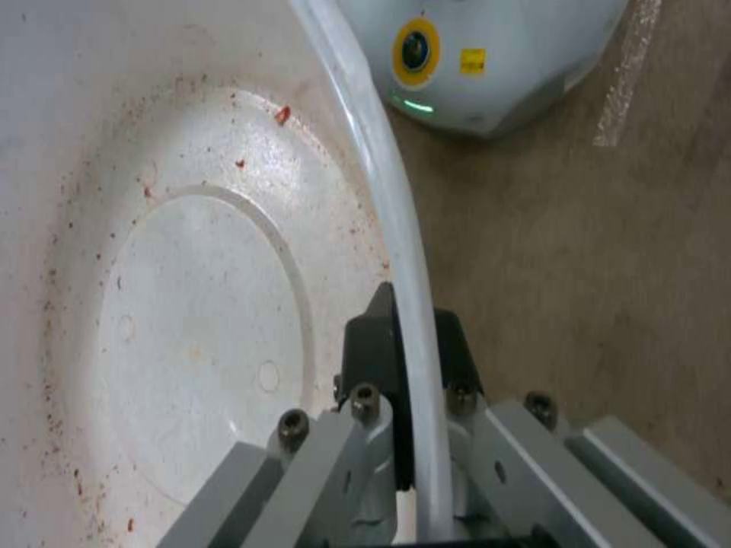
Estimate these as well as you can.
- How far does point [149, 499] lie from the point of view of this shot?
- ~20.0 cm
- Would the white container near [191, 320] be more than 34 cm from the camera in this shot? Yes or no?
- no
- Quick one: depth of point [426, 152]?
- ~88.8 cm
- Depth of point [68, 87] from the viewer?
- ~17.5 cm
